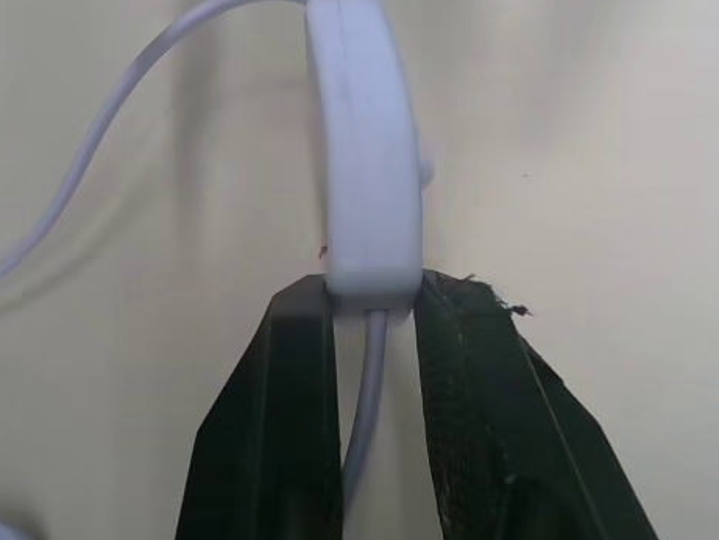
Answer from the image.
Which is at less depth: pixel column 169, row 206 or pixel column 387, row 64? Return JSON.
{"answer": "pixel column 387, row 64"}
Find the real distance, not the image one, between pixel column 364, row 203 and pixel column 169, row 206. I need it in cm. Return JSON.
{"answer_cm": 11.1}
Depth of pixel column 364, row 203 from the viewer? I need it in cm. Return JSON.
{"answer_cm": 8.3}
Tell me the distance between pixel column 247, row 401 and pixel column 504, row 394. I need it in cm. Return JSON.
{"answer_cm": 2.8}
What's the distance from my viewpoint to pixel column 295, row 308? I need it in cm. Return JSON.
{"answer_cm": 8.1}
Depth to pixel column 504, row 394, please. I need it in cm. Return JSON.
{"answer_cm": 6.8}
